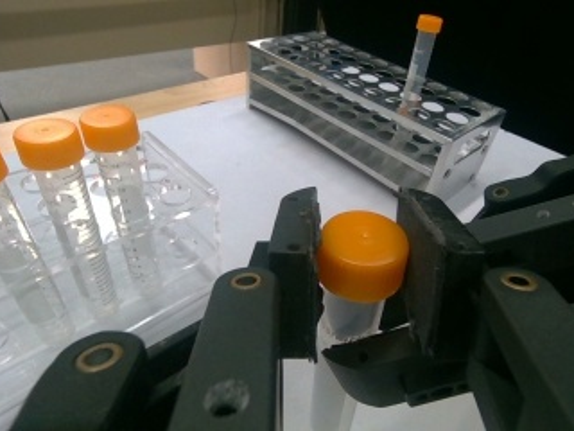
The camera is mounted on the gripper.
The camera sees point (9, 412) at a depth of 18.9cm.
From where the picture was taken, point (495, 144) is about 44.3cm away.
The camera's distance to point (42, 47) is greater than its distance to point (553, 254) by 121.2cm.
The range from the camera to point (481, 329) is 7.1cm.
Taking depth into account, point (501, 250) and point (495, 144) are 39.0cm apart.
